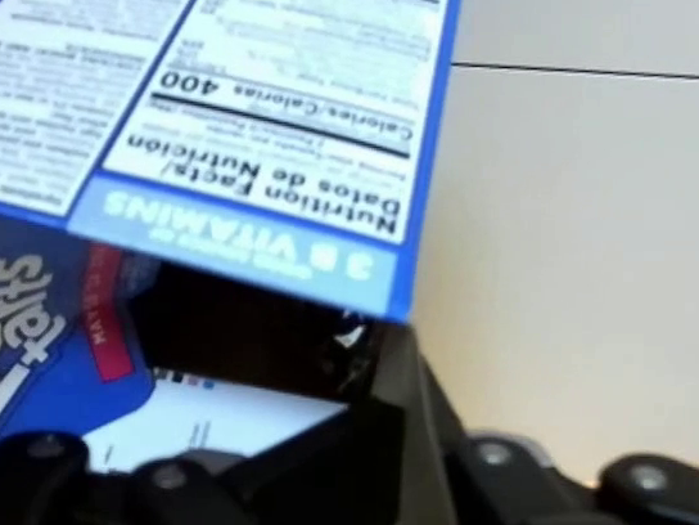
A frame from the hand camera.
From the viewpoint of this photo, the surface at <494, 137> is 36.3 cm away.
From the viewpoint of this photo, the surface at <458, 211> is 40.0 cm away.
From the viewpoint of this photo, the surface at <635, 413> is 50.3 cm away.
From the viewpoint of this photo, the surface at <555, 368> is 48.3 cm away.
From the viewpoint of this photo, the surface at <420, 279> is 44.1 cm away.
